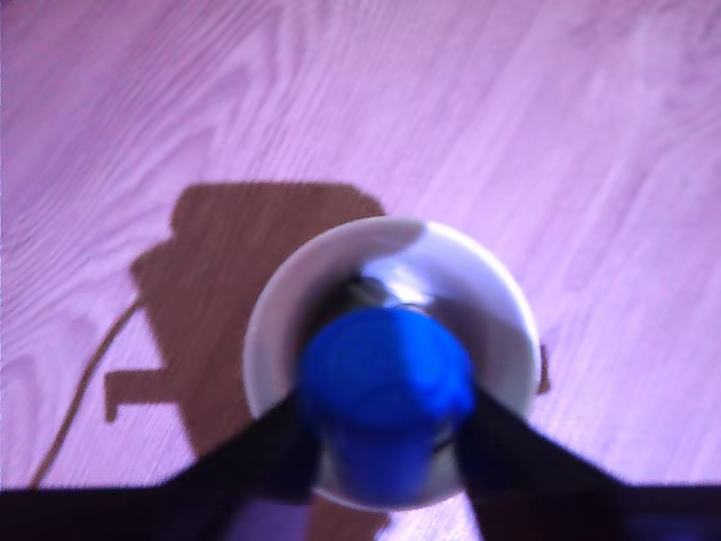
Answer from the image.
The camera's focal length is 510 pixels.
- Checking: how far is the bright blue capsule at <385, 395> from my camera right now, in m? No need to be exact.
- I'd estimate 0.09 metres.
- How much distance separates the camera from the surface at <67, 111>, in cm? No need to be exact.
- It's 24 centimetres away.
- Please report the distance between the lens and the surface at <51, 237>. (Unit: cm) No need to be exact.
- 23 centimetres or so.
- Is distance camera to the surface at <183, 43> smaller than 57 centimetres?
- yes
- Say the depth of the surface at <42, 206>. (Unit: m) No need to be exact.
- Its depth is about 0.24 metres.
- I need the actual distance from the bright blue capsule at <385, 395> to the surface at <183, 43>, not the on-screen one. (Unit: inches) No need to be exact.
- It comes to 9 inches.
